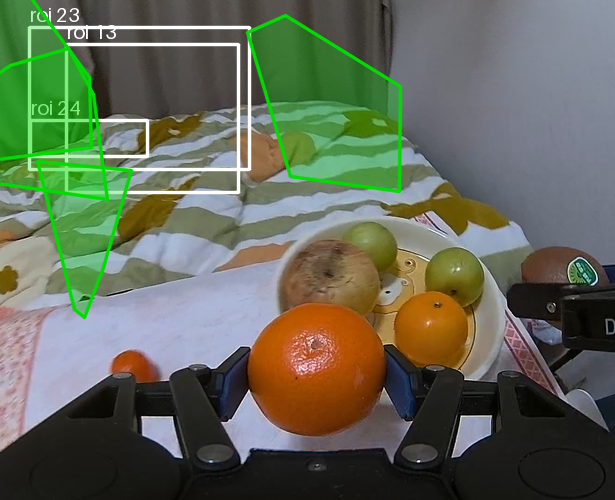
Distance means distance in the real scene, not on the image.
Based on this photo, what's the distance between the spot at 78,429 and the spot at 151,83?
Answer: 1407 mm
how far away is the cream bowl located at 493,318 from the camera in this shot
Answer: 264 mm
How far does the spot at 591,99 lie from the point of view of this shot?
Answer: 462 mm
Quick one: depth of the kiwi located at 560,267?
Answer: 145 mm
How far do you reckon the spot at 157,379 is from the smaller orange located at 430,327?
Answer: 217 mm
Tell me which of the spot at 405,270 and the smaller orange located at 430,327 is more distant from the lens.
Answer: the spot at 405,270
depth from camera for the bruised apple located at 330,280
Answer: 252 mm
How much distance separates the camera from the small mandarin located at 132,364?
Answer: 232 mm
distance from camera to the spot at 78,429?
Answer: 59 mm
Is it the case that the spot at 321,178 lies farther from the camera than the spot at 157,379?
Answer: yes
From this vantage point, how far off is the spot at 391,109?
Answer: 1269 mm
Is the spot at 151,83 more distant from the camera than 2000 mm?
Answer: no
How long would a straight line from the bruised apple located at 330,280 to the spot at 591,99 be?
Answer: 663 mm
